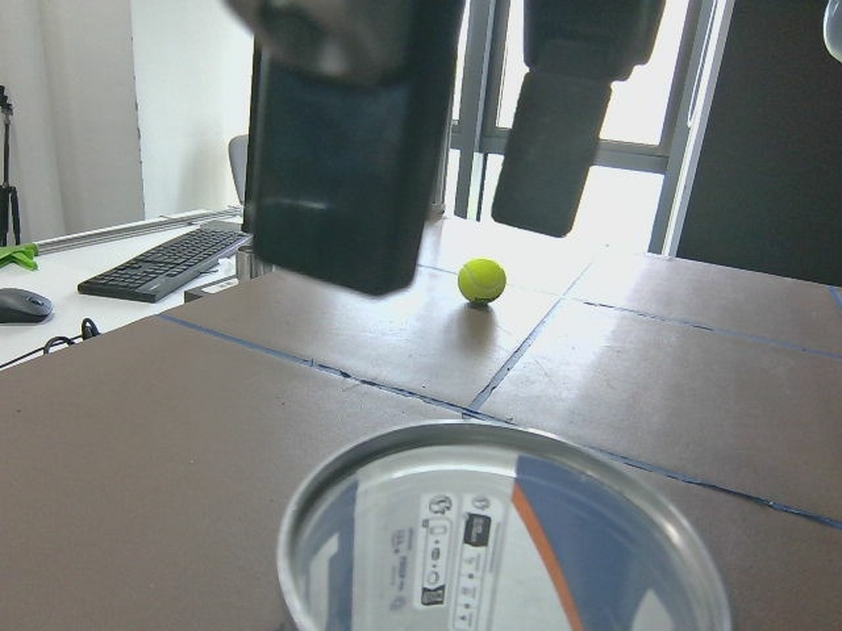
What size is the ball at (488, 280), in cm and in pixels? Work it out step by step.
Physical size ≈ 6.4 cm
Edges: (458, 280), (505, 280)
Size in pixels = 505 − 458 = 47 px
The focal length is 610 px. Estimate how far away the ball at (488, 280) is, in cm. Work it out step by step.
Depth = focal length × physical size / size in pixels = 610 × 6.4 / 47 = 83.1 cm
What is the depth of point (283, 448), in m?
0.49
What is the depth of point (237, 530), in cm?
40.2
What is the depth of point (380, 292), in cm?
12.0
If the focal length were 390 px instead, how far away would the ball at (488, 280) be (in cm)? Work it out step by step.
Depth = focal length × physical size / size in pixels = 390 × 6.4 / 47 = 53.1 cm
